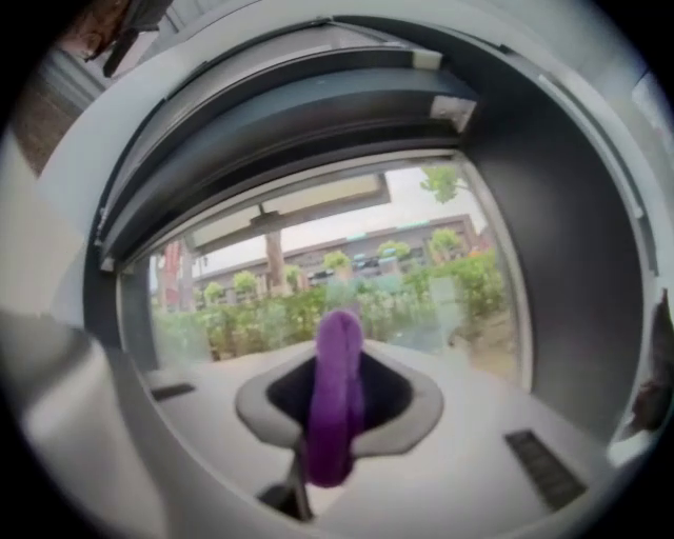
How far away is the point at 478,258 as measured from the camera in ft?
0.435

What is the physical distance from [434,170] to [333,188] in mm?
121

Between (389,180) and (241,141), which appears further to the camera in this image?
(389,180)

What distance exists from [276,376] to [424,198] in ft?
0.647

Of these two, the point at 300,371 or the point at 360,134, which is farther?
the point at 360,134

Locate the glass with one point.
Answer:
(422, 274)

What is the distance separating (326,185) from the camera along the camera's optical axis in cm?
17.0

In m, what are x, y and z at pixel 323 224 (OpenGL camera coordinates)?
(-0.016, 0.045, -0.168)

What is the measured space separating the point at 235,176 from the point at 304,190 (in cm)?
7.7

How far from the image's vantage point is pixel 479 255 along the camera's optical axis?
0.436 ft

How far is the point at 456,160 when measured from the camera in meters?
0.135

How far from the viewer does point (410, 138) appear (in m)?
0.127

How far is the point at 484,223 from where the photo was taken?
134 mm

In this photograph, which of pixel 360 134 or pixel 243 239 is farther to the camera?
pixel 243 239

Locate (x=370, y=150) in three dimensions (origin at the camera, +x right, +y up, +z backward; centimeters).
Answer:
(3.1, 11.7, -13.7)

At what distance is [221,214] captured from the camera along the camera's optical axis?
0.172 m

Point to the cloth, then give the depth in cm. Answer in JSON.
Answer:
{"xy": [337, 395], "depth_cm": 7.8}

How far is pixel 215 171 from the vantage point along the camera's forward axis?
4.68 inches
